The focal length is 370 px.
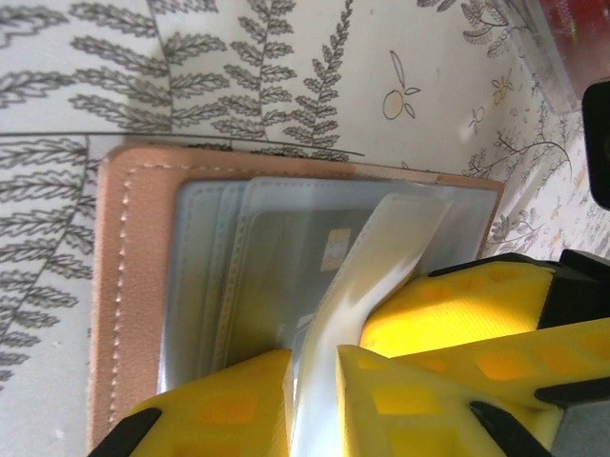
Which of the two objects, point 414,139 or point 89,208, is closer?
point 89,208

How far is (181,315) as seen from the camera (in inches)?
2.93

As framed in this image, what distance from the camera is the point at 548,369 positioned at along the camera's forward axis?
80 mm

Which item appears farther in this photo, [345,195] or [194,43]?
[345,195]

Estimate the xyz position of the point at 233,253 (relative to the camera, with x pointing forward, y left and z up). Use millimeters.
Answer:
(78, 16, -5)

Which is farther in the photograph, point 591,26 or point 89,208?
point 591,26

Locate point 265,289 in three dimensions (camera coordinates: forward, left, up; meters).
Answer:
(0.087, 0.010, -0.014)

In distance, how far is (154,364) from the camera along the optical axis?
0.248 feet

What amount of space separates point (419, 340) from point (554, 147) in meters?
0.15

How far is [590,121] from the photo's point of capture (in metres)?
0.12

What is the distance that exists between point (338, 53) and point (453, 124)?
0.197 feet

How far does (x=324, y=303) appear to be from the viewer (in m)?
0.10

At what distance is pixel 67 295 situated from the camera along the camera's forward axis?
0.06 meters

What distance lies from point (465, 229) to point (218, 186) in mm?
114

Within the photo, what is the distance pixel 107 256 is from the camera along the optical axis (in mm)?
62

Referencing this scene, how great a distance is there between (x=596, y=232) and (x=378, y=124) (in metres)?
0.41

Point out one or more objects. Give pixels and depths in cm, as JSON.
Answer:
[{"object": "raised sleeve", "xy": [381, 248], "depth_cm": 11.3}]

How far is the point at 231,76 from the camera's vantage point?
0.07m
